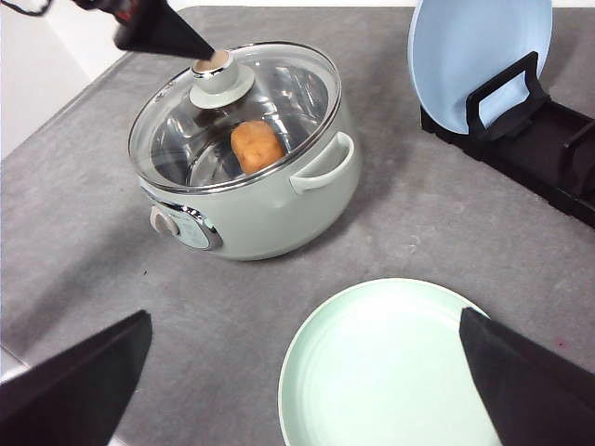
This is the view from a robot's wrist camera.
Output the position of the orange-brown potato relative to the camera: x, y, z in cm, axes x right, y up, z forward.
(-5.7, 8.8, 47.2)
